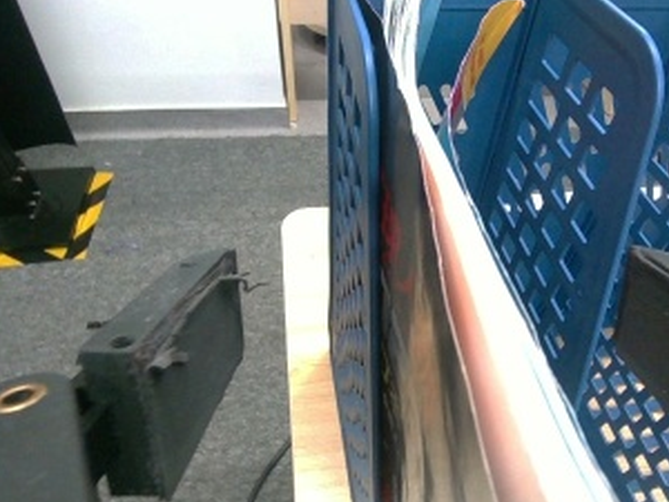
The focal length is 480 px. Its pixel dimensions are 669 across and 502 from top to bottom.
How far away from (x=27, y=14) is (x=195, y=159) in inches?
21.89

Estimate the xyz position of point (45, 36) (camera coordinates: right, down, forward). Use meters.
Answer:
(-0.801, -0.598, 1.400)

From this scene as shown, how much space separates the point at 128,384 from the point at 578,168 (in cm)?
16.4

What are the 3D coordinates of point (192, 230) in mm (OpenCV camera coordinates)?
(-373, -54, 1318)

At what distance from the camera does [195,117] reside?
5.219 feet

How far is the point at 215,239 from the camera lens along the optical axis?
4.258ft

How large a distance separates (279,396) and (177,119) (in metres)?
1.007

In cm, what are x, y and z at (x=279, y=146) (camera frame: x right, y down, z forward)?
(-17.3, -33.8, 157.1)

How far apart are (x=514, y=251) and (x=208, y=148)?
1.450 metres

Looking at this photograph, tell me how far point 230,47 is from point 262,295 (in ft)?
2.542

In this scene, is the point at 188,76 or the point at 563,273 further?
the point at 188,76

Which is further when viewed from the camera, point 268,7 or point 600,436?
point 268,7

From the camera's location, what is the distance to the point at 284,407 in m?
0.993

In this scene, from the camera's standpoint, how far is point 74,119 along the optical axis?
1.565 m

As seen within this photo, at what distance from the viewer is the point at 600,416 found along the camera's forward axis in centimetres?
30.3

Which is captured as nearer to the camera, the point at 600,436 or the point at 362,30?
the point at 362,30

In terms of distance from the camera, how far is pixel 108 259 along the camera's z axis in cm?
125.1

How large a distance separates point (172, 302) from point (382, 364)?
105mm

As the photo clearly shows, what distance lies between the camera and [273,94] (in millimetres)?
1578

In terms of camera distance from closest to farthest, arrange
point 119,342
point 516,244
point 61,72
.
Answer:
1. point 119,342
2. point 516,244
3. point 61,72

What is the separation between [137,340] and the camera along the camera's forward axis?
0.068 m

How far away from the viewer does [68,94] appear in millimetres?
1532

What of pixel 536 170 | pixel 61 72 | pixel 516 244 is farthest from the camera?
pixel 61 72
